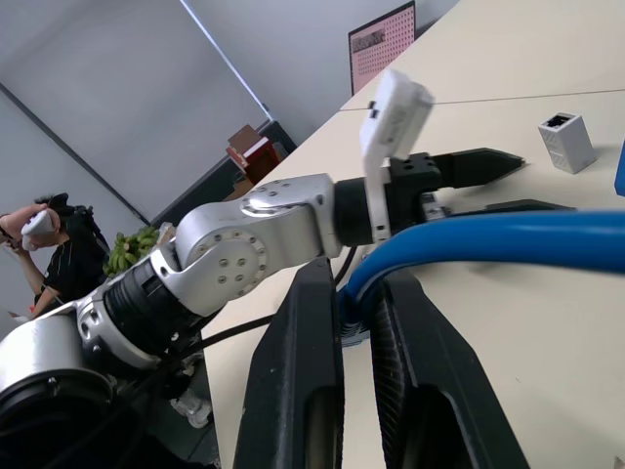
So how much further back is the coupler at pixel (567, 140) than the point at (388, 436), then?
approx. 17.1 centimetres
